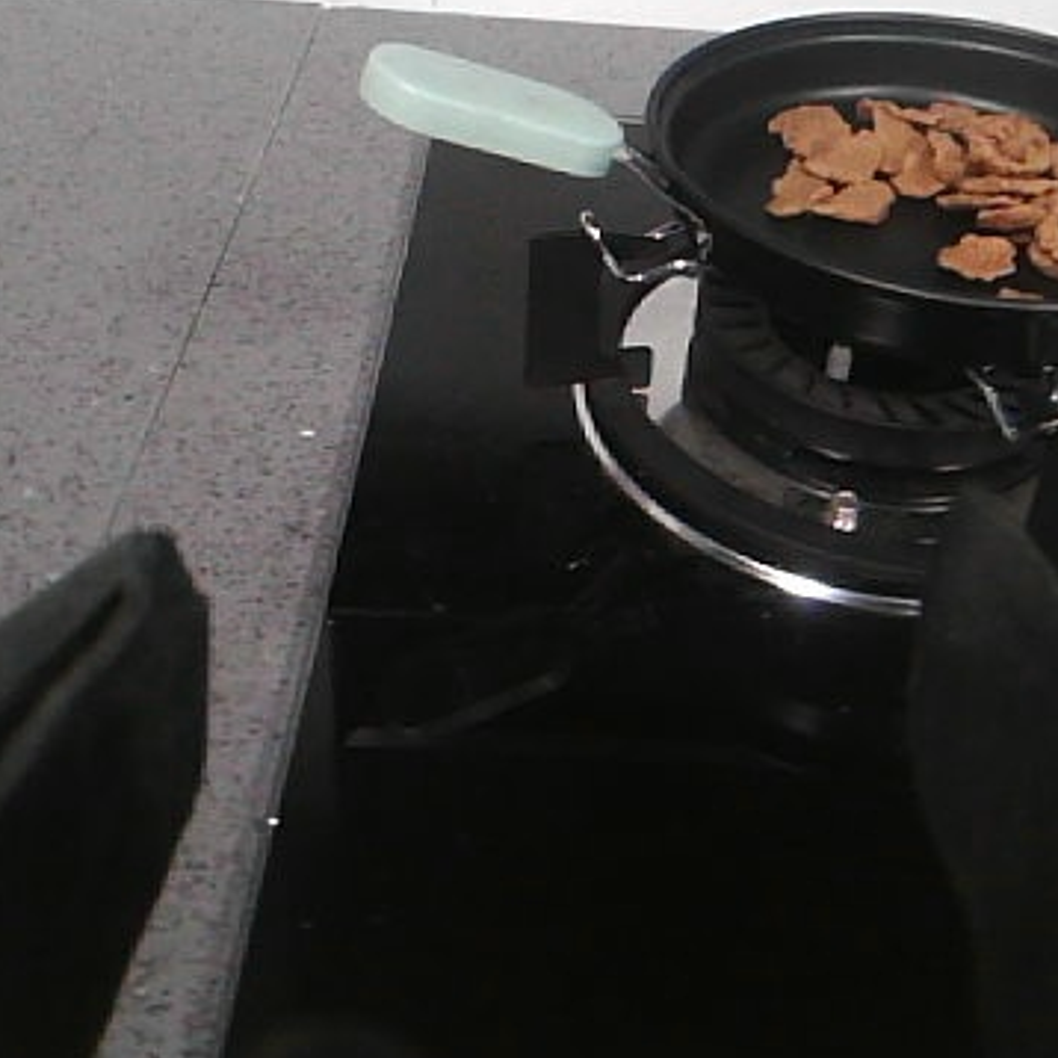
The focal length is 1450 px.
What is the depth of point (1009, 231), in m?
0.388
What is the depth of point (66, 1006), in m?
0.091
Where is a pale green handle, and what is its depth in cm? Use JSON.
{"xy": [438, 96], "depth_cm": 32.9}
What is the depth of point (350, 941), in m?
0.285
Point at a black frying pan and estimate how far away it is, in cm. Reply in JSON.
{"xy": [873, 288], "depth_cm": 32.7}
